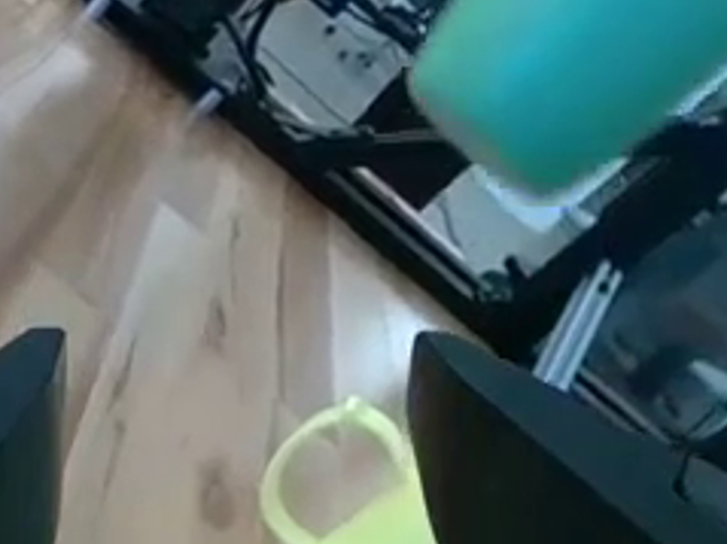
From where the picture was taken, point 241,22 is about 72.9 cm away.
From where the picture was taken, point 308,229 is about 69.6 cm away.
From where the picture was taken, point 13,28 is about 55.5 cm away.
From where the picture was taken, point 208,59 is about 71.6 cm away.
From where the picture was taken, point 144,268 is about 47.5 cm away.
From where the picture was taken, point 460,360 is about 10.0 cm away.
